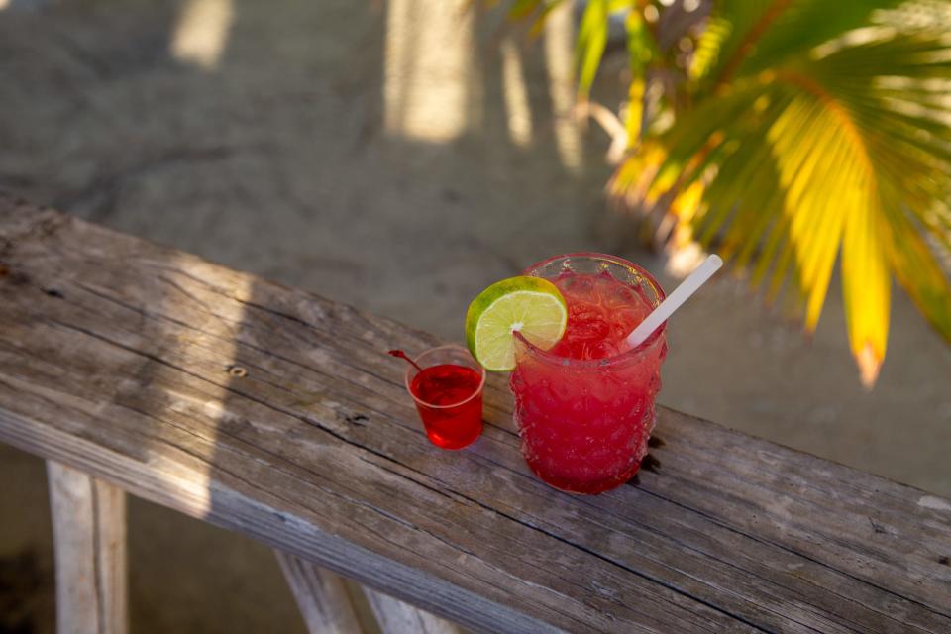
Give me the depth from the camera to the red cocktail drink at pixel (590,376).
0.690 meters
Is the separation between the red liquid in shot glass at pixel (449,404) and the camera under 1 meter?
Yes
